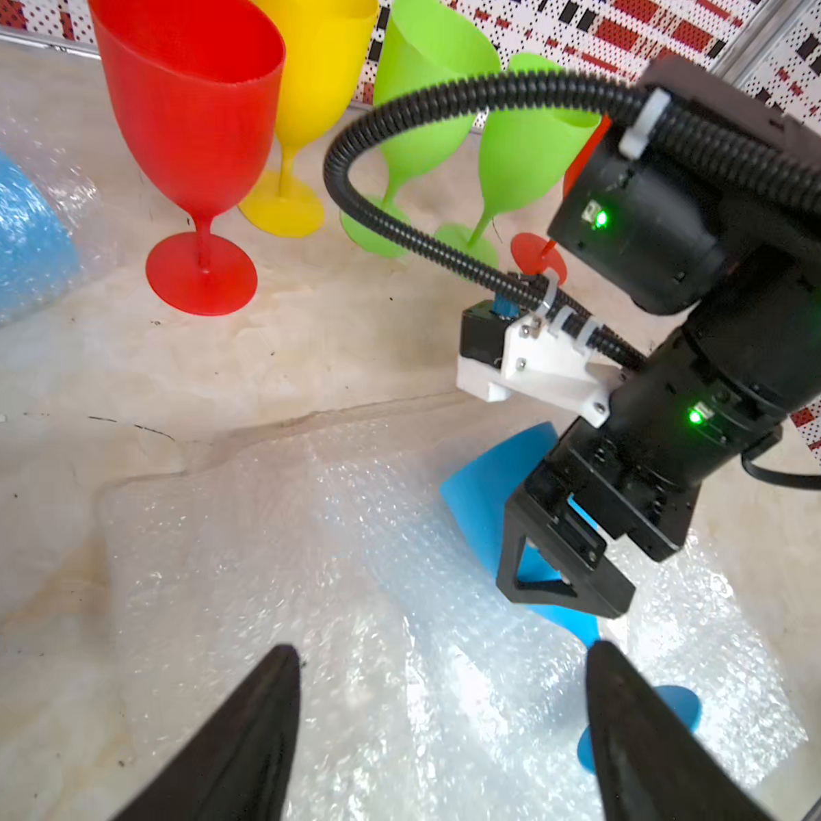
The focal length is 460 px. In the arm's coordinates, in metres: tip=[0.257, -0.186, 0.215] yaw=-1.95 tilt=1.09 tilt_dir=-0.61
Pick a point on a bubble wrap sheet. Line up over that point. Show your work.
Bubble wrap sheet: at (303, 545)
Spot straight below the gripper: (292, 704)
Error right in the image ≈ -0.007 m, ignoring height (the point only appears right of the landing spot because of the viewpoint)
Error up in the image ≈ 0.079 m
Image right, in the arm's axes = (cos(yaw), sin(yaw)) = (cos(-1.95), sin(-1.95)) = (-0.370, -0.929)
Image up, in the arm's axes = (-sin(yaw), cos(yaw)) = (0.929, -0.370)
Move = error right * image right + error up * image up = -0.007 * (-0.370, -0.929) + 0.079 * (0.929, -0.370) = (0.076, -0.023) m
New position = tip + move = (0.257, -0.186) + (0.076, -0.023) = (0.333, -0.209) m
Length of the move = sqrt(0.076^2 + (-0.023)^2) = 0.079 m
Lined up to begin with (within 0.02 m)? 0.079 >= 0.02, so no
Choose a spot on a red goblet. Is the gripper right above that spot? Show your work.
Red goblet: at (193, 58)
Spot straight below the gripper: (292, 704)
Error right in the image ≈ -0.121 m
Error up in the image ≈ 0.280 m
Image right, in the arm's axes = (cos(yaw), sin(yaw)) = (cos(-1.95), sin(-1.95)) = (-0.370, -0.929)
Image up, in the arm's axes = (-sin(yaw), cos(yaw)) = (0.929, -0.370)
Move = error right * image right + error up * image up = -0.121 * (-0.370, -0.929) + 0.280 * (0.929, -0.370) = (0.305, 0.009) m
New position = tip + move = (0.257, -0.186) + (0.305, 0.009) = (0.562, -0.177) m
Length of the move = sqrt(0.305^2 + 0.009^2) = 0.305 m
Lined up (within 0.02 m)? 0.305 >= 0.02, so no
